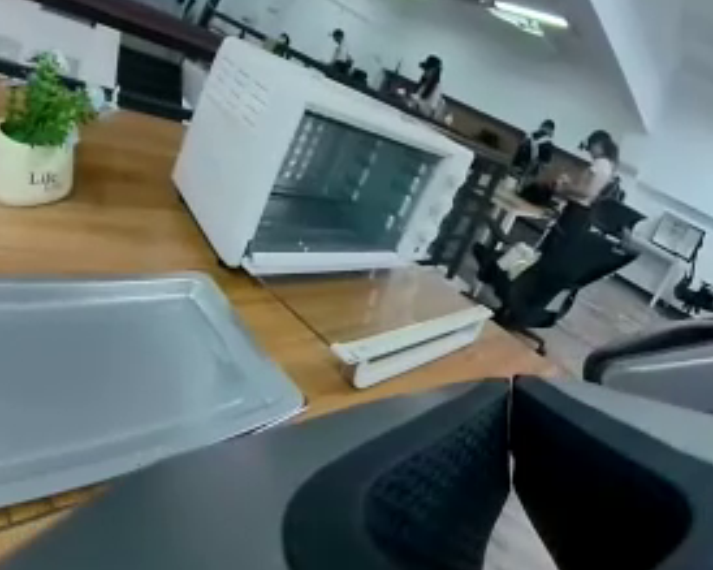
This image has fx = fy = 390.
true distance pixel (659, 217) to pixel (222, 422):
540 centimeters
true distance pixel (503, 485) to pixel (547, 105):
554 centimeters
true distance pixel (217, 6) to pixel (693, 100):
701 centimeters
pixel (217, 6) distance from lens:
512 centimeters
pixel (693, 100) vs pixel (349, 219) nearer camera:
pixel (349, 219)
